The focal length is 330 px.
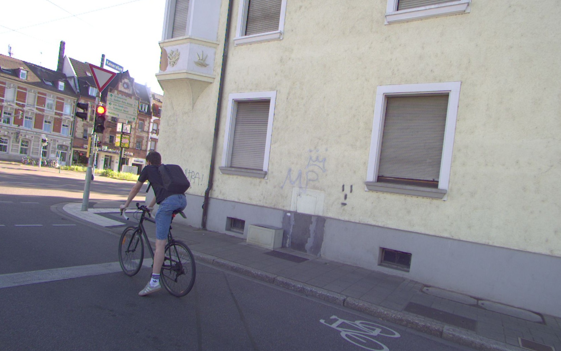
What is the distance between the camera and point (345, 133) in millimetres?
7150

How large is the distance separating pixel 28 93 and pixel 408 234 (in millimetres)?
60431

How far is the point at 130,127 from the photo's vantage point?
3431 centimetres

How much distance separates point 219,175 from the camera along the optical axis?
29.5ft

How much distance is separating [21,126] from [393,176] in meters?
59.0

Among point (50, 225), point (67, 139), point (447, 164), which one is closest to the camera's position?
point (447, 164)

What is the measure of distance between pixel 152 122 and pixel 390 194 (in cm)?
6801

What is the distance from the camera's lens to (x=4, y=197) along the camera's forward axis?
1108 centimetres

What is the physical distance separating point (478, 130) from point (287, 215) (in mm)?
4150

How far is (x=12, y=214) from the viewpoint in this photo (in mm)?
8311

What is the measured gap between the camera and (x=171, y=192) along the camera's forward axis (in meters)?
4.16

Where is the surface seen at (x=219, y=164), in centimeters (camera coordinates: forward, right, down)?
(904, -165, -28)

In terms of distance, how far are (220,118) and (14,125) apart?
178 ft

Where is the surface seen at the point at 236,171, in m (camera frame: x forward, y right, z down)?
(8.55, -1.12, -0.09)

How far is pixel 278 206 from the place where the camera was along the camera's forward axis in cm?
793

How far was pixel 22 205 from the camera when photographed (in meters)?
10.0

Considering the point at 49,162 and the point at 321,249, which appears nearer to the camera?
the point at 321,249

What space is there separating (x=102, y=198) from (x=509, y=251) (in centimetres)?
1512

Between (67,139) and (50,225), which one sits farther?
(67,139)

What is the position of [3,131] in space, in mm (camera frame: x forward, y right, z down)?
(47789, -38904, -5854)

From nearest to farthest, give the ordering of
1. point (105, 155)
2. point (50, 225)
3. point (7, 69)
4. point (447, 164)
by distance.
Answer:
point (447, 164)
point (50, 225)
point (7, 69)
point (105, 155)

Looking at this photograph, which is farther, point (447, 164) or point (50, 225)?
point (50, 225)

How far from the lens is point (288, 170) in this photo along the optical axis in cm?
787
